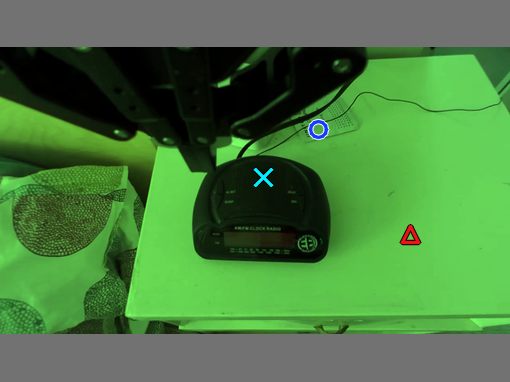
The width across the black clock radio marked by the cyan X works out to 132 mm.
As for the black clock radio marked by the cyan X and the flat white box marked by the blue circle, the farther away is the flat white box.
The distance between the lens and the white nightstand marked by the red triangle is 304 mm.
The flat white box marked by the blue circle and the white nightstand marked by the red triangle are 162 mm apart.
